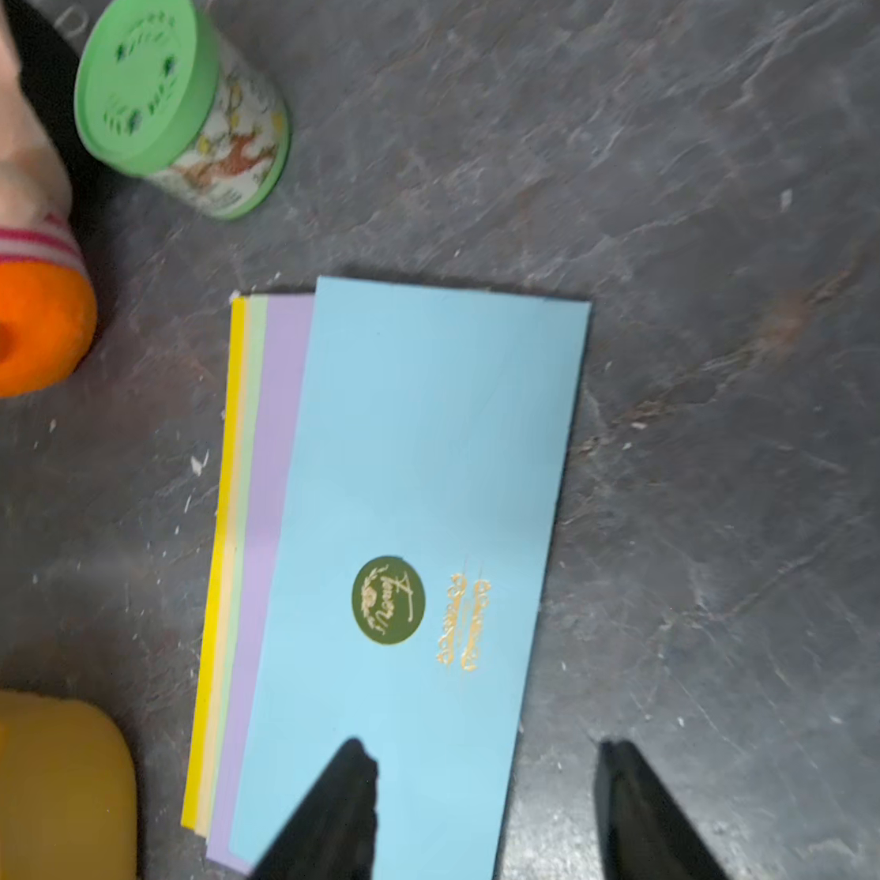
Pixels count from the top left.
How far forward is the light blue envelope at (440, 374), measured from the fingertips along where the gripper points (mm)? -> Something like 133 millimetres.
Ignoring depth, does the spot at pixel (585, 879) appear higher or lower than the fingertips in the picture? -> In the picture, the spot at pixel (585, 879) appears lower than the fingertips.
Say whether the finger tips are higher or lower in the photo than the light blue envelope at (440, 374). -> The finger tips are lower in the photo.
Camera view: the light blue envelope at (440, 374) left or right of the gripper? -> Hmm, left.
